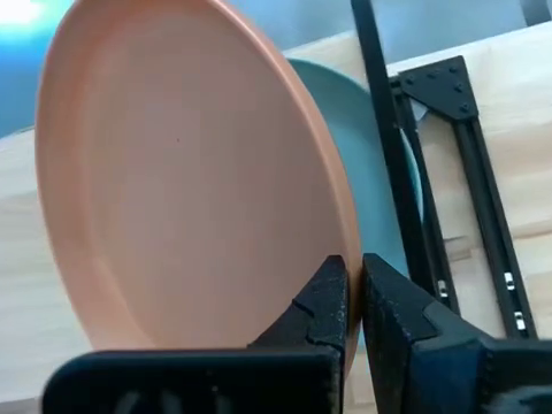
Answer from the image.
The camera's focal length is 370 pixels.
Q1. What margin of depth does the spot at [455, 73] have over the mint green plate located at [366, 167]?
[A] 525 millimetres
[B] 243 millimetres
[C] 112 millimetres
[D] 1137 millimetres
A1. C

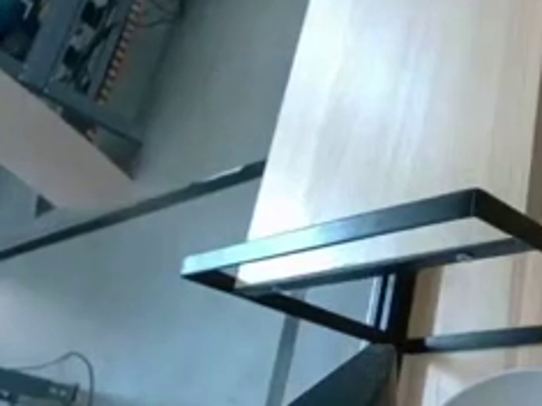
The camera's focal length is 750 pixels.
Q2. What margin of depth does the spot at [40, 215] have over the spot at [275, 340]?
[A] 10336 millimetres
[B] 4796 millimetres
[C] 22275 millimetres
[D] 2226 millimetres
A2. D

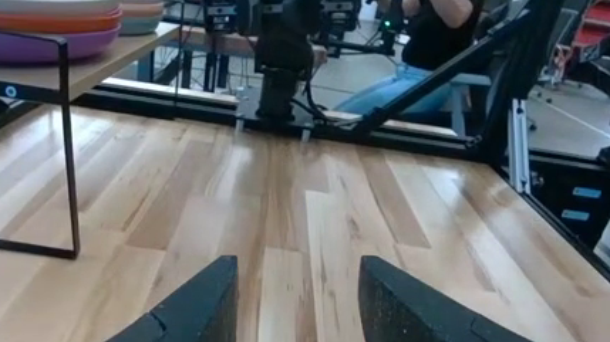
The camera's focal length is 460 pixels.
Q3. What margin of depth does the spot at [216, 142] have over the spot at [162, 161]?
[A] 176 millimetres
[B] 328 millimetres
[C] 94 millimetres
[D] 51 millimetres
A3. C

